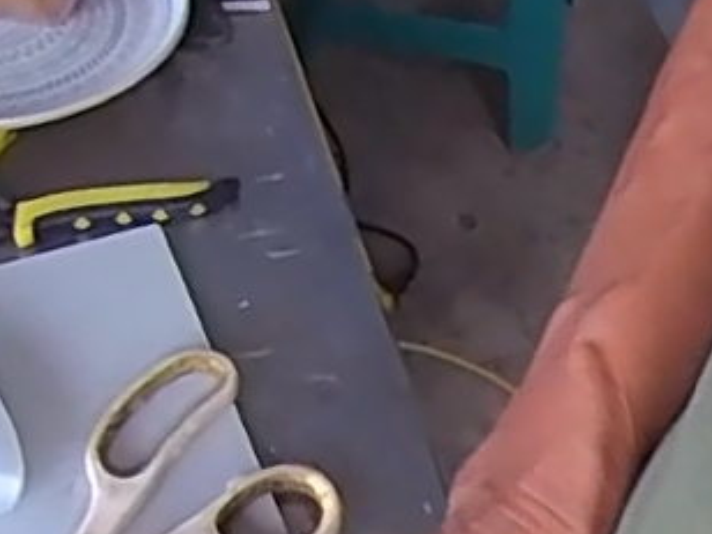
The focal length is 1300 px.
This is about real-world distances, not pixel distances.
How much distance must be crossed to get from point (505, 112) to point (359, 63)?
0.203 meters

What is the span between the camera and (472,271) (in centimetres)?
159.7

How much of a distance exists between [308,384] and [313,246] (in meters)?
0.076

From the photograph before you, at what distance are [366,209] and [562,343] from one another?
4.074 feet

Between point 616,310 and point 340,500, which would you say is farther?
point 340,500

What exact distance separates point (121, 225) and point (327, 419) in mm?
137

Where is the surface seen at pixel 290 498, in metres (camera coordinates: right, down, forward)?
(-0.026, 0.089, 0.515)

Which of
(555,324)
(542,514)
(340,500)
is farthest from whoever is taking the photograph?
(340,500)

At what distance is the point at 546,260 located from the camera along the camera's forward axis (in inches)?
63.85

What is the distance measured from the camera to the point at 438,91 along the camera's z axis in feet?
5.474

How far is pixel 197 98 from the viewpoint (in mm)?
649

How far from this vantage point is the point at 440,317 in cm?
153.5

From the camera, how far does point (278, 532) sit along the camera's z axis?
50.1 centimetres

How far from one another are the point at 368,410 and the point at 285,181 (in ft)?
0.434

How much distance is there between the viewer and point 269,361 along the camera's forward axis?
1.814ft

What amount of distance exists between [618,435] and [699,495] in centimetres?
5.5

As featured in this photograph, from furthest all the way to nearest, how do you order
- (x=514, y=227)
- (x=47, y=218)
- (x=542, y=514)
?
(x=514, y=227), (x=47, y=218), (x=542, y=514)

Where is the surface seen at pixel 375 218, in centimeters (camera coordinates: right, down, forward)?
(2.4, -6.0, 159.0)

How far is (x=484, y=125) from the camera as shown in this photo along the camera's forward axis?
167.4cm

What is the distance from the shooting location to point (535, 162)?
1.676m

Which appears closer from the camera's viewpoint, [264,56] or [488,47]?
[264,56]

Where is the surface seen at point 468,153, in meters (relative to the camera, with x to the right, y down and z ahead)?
(0.144, -0.145, 1.659)
